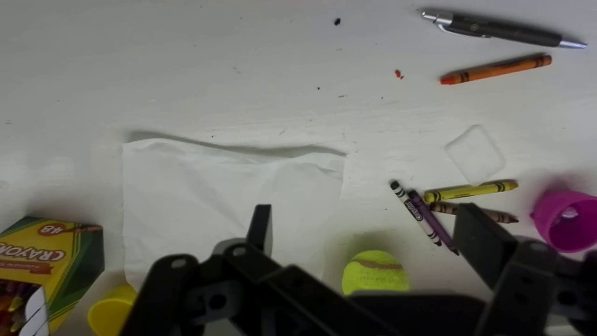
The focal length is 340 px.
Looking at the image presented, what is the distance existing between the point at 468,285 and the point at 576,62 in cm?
24.0

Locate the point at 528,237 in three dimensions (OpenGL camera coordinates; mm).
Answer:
(233, -69, -350)

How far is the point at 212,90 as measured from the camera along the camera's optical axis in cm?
29.2

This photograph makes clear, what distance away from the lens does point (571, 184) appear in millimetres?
330

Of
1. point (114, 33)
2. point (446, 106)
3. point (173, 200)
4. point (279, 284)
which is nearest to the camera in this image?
point (279, 284)

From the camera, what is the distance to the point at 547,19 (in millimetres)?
274

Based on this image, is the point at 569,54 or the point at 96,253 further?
the point at 96,253

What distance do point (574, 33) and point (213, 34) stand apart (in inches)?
11.51

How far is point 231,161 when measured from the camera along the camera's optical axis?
31.6cm

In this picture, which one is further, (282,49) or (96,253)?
(96,253)

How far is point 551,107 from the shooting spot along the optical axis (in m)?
0.30

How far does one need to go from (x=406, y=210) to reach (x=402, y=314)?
0.26 metres

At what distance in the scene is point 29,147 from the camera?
0.31 metres

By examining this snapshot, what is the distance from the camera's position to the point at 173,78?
28.8cm

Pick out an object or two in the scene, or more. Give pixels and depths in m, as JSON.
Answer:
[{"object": "magenta cup", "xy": [564, 219], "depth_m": 0.337}, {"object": "pen", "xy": [503, 30], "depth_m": 0.269}, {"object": "yellow-green tennis ball", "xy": [375, 273], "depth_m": 0.321}, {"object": "small translucent square", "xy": [475, 154], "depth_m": 0.318}, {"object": "crayon box", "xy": [56, 261], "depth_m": 0.287}]

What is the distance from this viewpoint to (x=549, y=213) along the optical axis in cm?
32.0

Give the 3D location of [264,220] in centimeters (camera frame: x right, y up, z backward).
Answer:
(-1.5, -2.1, -13.9)

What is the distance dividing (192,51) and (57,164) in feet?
0.55
